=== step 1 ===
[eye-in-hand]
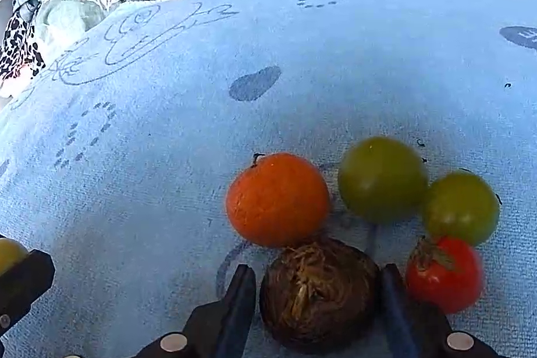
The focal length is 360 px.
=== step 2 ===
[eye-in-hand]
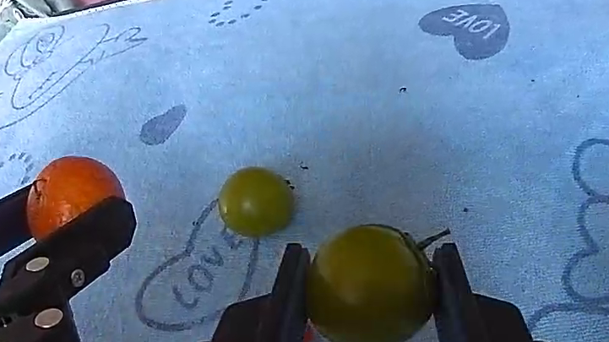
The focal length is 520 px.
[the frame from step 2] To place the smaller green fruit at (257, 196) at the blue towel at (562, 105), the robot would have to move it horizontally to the right in the image.
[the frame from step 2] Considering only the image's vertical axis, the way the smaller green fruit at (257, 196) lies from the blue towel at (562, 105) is down.
